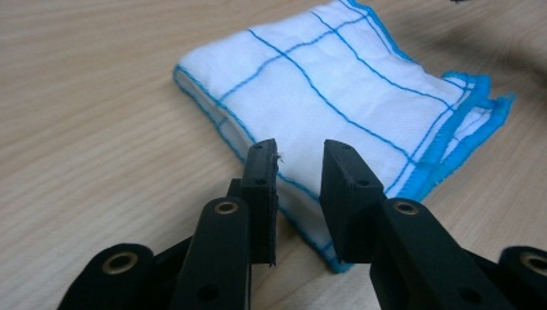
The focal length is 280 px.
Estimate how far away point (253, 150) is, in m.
0.09
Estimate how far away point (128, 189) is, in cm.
12.3
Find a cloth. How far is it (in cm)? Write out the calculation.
Position in the image: (308, 80)
Opposite edges: (276, 23), (429, 192)
Apparent size = √((429 − 276)² + (192 − 23)²) = 228 px
Real size ≈ 12.2 cm
Distance from the camera = focal length × real size ÷ apparent size = 280 × 12.2 ÷ 228 = 15.0 cm
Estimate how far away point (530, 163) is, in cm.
17.0
